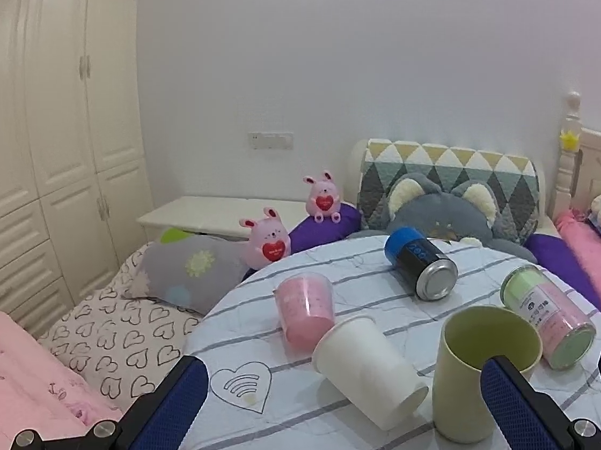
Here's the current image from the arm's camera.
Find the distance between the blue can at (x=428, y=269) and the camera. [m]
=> 0.408 m
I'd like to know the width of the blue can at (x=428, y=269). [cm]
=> 5.9 cm
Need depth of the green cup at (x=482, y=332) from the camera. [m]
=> 0.251 m
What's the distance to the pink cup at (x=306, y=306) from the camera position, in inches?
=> 13.3 in
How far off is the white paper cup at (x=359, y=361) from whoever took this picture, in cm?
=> 26.1 cm
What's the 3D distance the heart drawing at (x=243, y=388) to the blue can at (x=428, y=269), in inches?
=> 10.2 in
